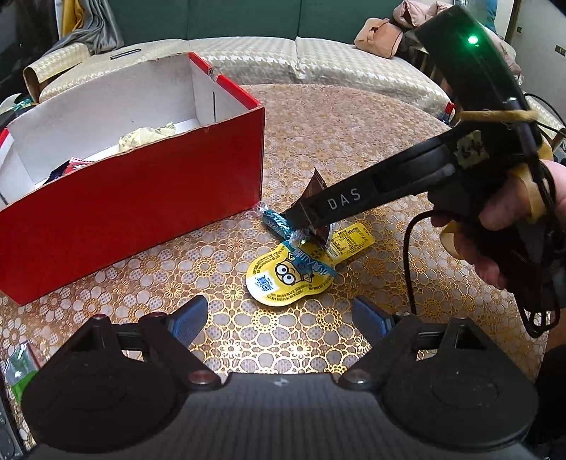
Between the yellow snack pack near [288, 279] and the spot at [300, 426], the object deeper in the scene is the yellow snack pack near [288, 279].
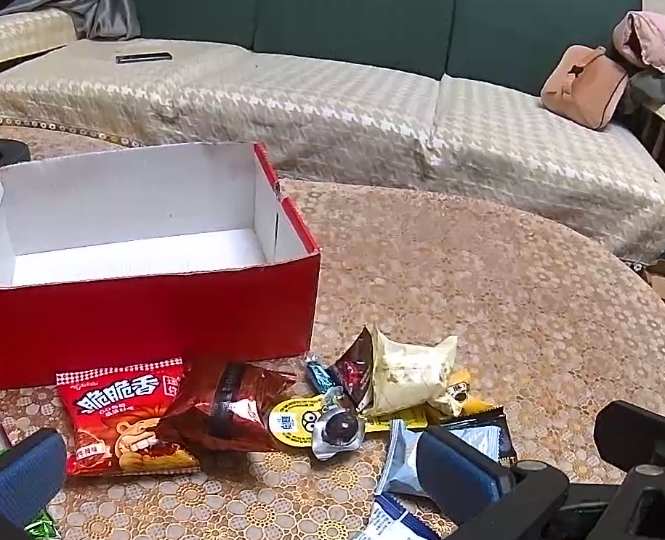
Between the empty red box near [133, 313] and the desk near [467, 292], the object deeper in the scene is the desk.
